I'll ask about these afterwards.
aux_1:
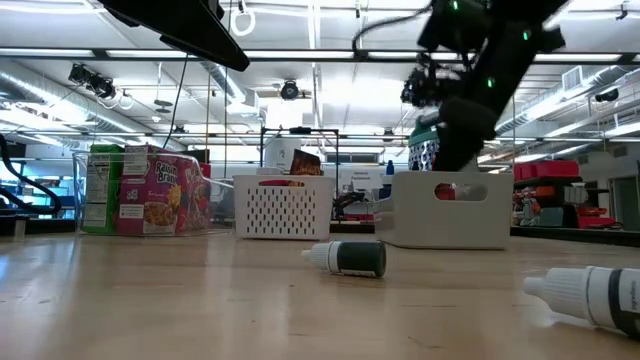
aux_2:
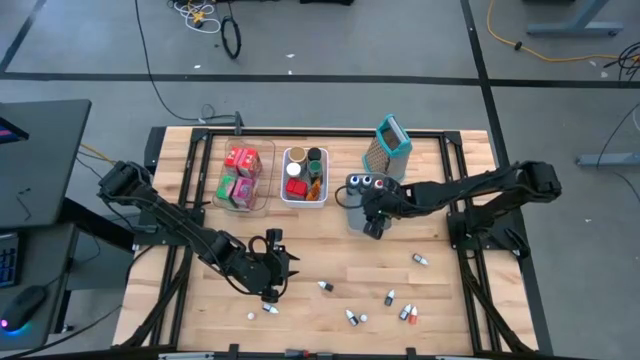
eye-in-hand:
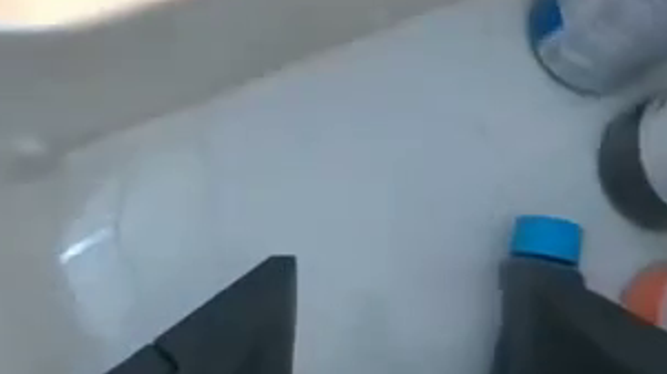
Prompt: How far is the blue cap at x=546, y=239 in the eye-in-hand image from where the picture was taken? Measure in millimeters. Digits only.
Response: 165

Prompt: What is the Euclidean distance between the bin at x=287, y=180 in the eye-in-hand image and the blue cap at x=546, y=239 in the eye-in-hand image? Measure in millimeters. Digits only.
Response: 63

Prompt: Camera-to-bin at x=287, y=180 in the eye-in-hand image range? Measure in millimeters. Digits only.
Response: 177

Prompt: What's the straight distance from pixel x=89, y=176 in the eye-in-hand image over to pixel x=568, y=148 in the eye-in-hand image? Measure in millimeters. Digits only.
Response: 120

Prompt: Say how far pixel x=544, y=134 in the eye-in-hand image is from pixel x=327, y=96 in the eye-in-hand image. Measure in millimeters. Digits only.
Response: 57

